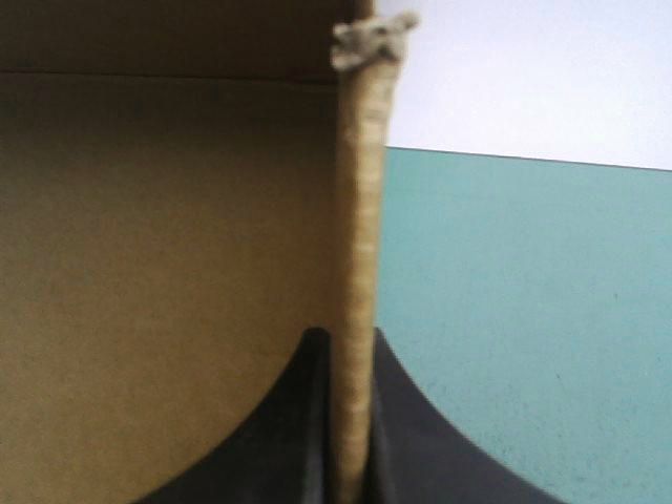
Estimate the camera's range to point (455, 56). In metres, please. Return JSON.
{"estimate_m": 0.55}
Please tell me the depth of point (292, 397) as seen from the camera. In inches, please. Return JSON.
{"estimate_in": 3}
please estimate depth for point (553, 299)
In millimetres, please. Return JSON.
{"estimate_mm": 424}
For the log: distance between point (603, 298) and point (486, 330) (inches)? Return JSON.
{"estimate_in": 4}
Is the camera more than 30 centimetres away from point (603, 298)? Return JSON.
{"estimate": true}
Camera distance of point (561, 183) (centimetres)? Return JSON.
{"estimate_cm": 49}
